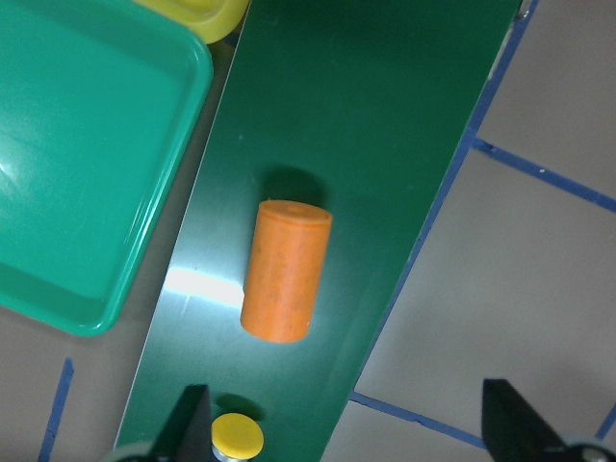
Operator: how far is the yellow button @ (236,433) off the gripper line vertically in the hand cam
In mm, please. No need to be exact.
Robot: down: 102 millimetres
Operator: how far is the orange cylinder @ (292,230) off the gripper line vertically in the hand cam
In mm, please. No need to be exact.
Robot: up: 47 millimetres
Operator: how much further forward from the fingertips to the orange cylinder @ (292,230)
In mm, please. No need to be exact.
Robot: 102 millimetres
